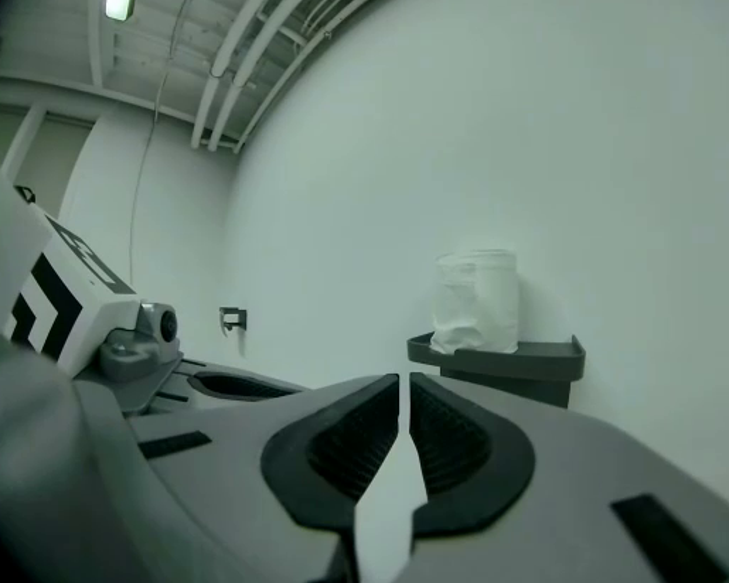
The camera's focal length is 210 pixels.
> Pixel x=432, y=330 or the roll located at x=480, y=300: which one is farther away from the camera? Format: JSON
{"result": "pixel x=432, y=330"}
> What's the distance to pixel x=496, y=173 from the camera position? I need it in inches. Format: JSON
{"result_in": 9.1}
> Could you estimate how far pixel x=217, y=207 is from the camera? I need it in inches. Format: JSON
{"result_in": 73.3}
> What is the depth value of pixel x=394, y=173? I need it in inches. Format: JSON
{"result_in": 14.4}
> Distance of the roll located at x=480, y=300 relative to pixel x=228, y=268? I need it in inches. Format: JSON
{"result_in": 64.4}
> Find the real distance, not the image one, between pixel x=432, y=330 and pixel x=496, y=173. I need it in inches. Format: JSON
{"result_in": 9.6}
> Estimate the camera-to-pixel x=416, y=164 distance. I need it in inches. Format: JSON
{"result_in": 12.9}
